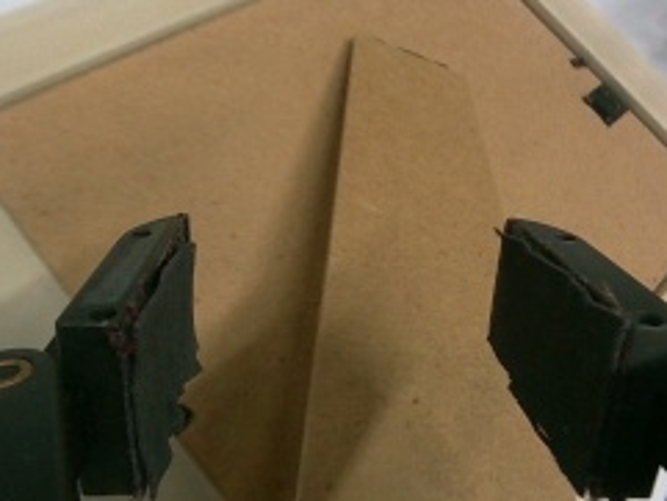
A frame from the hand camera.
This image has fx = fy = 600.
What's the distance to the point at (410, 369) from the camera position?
117 mm
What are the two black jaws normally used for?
They are normally used for gripping and holding objects.
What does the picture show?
Two worn black gripper jaws are held over a flat brown board with a long brown panel on it and pale strips along its edges.
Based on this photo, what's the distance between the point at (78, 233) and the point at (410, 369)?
85 mm
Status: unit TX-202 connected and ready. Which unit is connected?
TX-202
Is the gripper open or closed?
The gripper is open, with its two jaws spread apart.
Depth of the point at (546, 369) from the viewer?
89 mm
